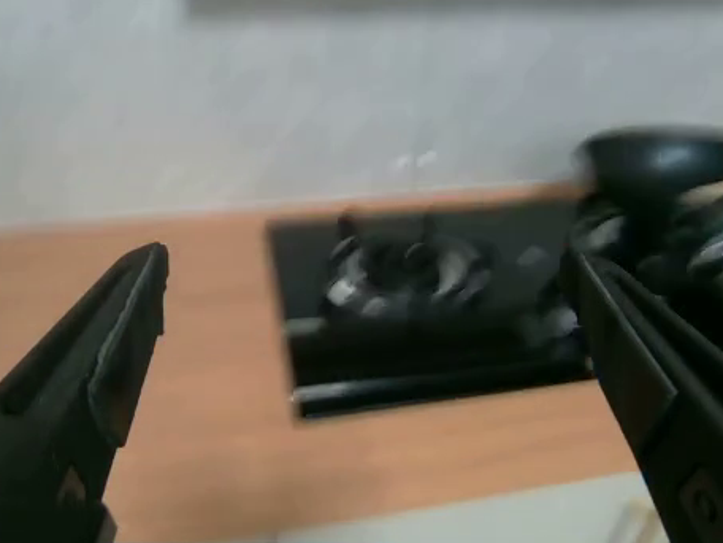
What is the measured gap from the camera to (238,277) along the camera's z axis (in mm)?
660

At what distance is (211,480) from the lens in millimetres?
420

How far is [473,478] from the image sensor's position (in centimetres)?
43.7

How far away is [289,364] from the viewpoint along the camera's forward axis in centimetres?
53.3

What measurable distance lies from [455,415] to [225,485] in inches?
8.61

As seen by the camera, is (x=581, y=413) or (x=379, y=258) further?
(x=379, y=258)

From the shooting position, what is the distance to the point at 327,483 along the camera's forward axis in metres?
0.43

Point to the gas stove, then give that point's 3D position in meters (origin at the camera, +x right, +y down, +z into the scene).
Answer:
(441,307), at (0.094, 0.042, 0.623)

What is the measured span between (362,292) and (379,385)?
0.15 metres

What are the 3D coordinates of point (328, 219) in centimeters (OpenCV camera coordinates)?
(-5.1, -7.8, 78.8)

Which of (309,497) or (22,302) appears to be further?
(22,302)

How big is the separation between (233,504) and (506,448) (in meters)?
0.24

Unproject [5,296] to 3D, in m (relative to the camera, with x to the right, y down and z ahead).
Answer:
(-0.443, 0.031, 0.614)

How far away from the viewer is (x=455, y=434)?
18.84 inches

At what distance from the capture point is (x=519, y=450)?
462 millimetres

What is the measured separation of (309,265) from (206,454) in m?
0.30

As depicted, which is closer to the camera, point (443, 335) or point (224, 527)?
point (224, 527)

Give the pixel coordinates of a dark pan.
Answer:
[696, 170]

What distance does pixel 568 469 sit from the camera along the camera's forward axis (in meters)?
0.44
